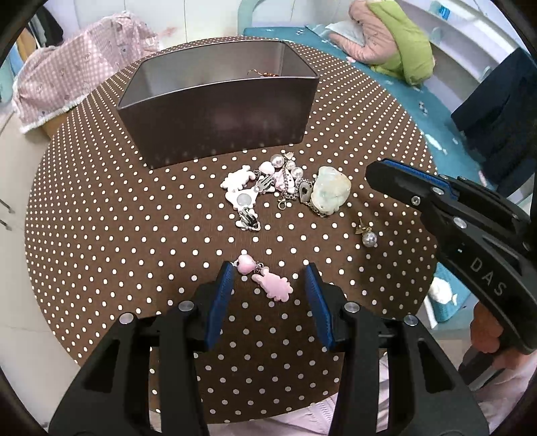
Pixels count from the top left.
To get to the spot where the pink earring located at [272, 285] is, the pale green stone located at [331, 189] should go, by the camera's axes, 0.04 meters to the left, 0.06 meters down and 0.01 meters back.
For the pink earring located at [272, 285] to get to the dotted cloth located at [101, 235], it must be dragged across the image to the left.
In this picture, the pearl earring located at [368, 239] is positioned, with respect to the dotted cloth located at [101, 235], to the right.
